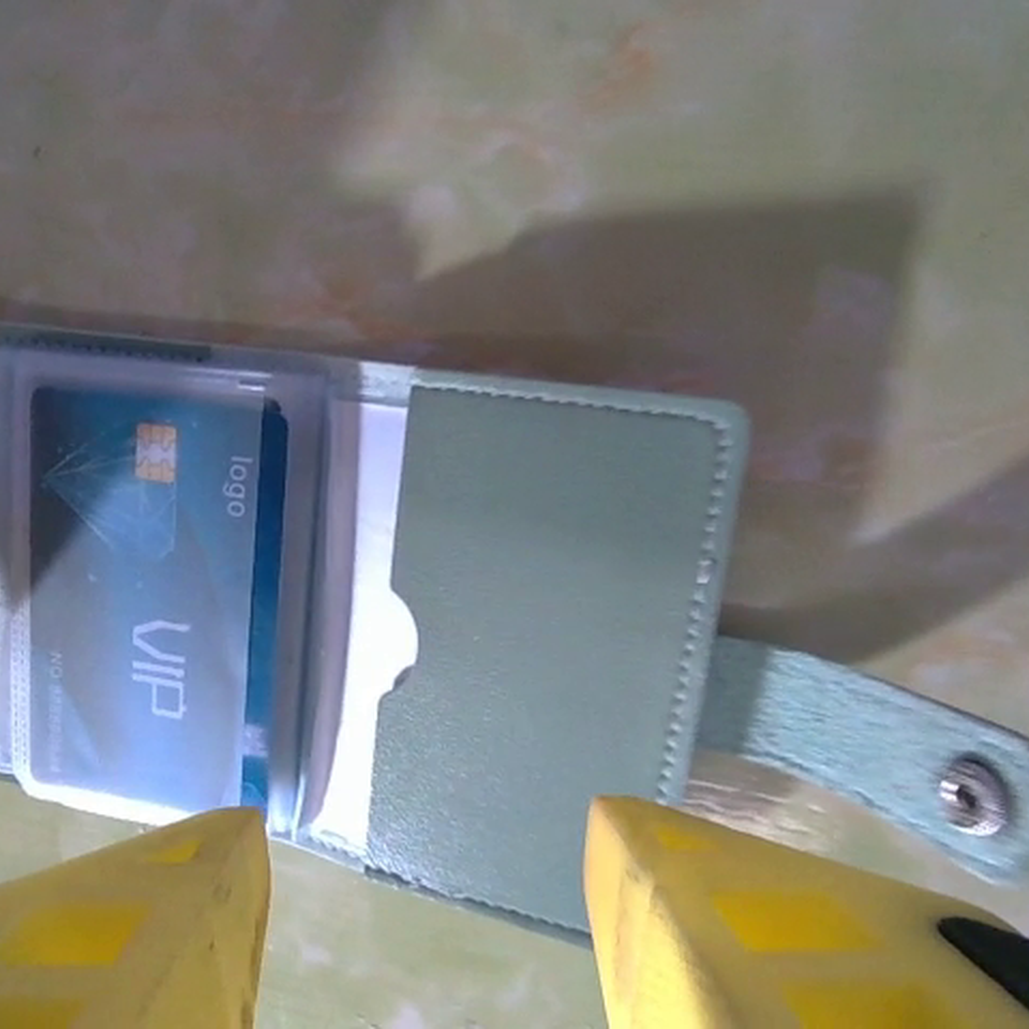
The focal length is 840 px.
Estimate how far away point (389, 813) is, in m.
0.169
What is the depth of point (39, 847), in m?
0.201
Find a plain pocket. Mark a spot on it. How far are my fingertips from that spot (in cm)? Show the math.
Where the fingertips would meet: pixel (426, 842), depth ≈ 9.3 cm
Plain pocket: pixel (556, 644), depth ≈ 15.4 cm
Ahead = object depth - fingertip depth = 15.4 - 9.3 = 6.1 cm
Right of the fingertips ≈ 2.5 cm
Down from the fingertips ≈ -1.3 cm
Total distance = √(ahead² + right² + down²) = √(6.1² + 2.5² + (-1.3)²) = 6.7 cm
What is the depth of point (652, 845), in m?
0.078
